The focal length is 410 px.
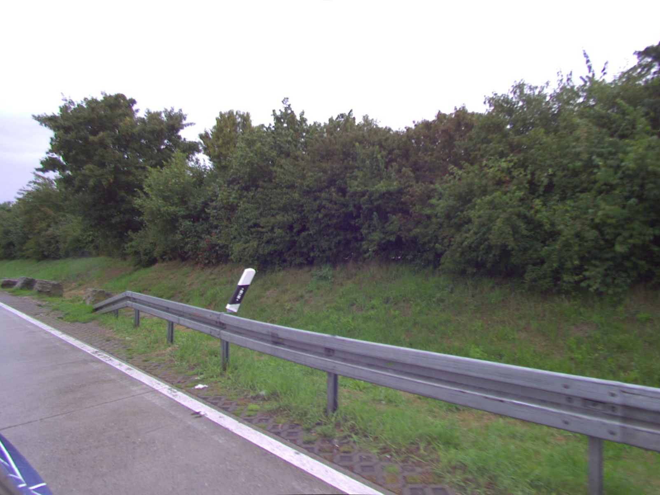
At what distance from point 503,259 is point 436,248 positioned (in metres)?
1.47

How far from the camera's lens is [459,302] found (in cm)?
680

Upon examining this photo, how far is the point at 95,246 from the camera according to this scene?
25.9 meters

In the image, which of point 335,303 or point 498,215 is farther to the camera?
point 335,303

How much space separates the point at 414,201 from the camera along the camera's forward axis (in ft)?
27.3

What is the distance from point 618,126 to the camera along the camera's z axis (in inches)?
235

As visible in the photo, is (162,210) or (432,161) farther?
(162,210)

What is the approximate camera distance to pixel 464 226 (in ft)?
23.7

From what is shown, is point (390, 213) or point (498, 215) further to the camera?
point (390, 213)

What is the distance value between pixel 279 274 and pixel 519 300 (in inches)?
253

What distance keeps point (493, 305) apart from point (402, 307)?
157 cm

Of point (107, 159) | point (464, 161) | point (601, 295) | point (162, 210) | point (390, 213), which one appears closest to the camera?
point (601, 295)

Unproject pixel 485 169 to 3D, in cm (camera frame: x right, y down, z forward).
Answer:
(264, -129, 698)

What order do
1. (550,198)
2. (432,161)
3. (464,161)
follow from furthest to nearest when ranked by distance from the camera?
(432,161)
(464,161)
(550,198)

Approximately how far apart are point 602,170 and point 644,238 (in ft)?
3.71

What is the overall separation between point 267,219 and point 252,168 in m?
2.18

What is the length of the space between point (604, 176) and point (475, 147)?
222cm

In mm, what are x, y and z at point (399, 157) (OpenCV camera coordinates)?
(1525, -1916, 9045)

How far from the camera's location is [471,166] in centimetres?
686

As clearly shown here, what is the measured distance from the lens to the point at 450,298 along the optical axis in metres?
7.00

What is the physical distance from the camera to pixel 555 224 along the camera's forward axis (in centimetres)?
595

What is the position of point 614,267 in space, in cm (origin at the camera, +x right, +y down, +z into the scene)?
(383, 26, 554)

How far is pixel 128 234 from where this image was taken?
18518 mm
